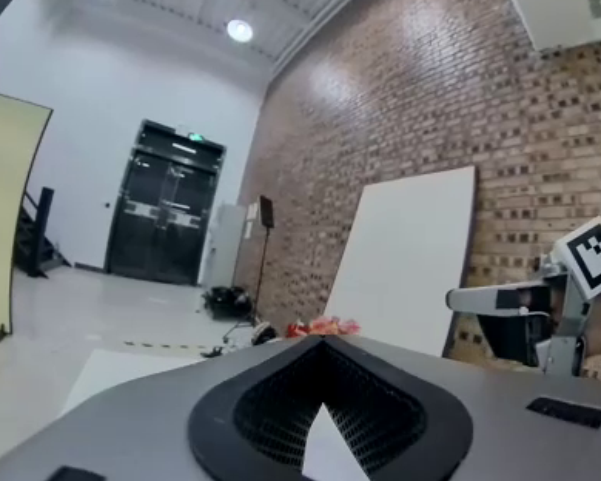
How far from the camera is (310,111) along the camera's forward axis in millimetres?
3102

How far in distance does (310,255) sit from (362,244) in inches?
34.78

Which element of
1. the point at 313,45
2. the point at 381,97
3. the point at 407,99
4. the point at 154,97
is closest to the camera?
the point at 407,99

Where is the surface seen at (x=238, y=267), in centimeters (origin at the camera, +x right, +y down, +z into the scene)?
(-117.3, 51.4, 434.0)

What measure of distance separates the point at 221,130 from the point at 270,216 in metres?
3.452

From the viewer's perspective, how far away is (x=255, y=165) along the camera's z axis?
4729 millimetres

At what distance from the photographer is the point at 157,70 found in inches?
160.67

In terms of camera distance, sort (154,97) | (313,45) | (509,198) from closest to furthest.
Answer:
(509,198) → (313,45) → (154,97)

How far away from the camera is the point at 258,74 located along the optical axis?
210.82 inches

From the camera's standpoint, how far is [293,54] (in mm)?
4505

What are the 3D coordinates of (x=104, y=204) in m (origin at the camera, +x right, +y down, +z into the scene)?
(-3.951, -0.651, 3.918)

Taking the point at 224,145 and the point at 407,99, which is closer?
the point at 407,99

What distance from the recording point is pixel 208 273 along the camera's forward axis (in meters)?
4.414

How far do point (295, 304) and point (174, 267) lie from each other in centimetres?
351.4

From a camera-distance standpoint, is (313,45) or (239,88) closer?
(313,45)

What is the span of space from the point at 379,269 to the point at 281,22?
229.95 inches

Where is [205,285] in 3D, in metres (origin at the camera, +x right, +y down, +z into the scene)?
(-1.898, 0.924, 4.525)

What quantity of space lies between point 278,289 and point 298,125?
8.011 feet

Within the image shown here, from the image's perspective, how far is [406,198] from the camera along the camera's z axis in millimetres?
1451

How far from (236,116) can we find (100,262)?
446.5 cm

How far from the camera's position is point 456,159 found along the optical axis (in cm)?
124.6

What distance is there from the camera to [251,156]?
16.823 ft
